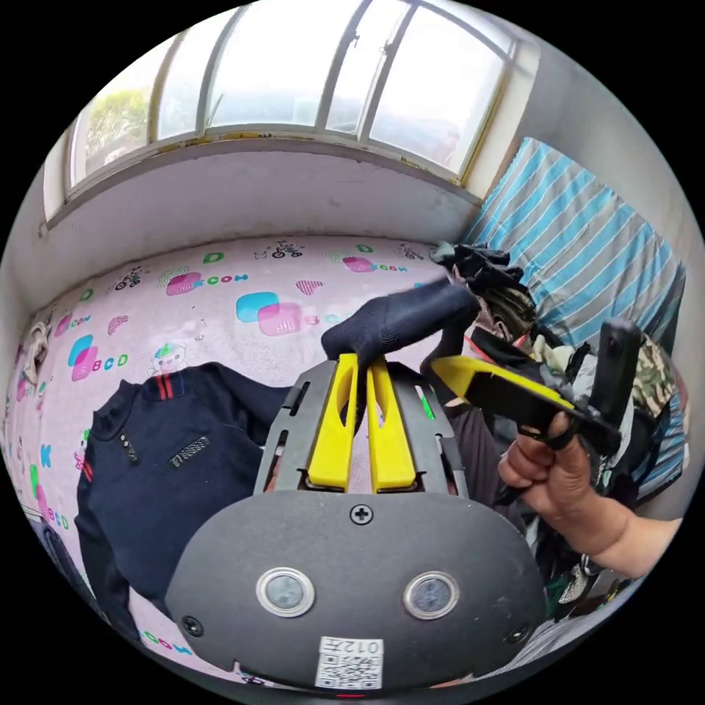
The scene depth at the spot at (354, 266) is 79.0 cm.
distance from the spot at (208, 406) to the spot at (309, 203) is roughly 95.4 cm
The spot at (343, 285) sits 69.7 cm from the camera.
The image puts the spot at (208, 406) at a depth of 24.5 cm.
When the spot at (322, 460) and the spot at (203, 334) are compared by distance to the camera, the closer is the spot at (322, 460).
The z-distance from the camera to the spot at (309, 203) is 78.6 cm.
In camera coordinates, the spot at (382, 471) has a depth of 6.3 cm.
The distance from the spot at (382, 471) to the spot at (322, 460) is 2.1 cm.
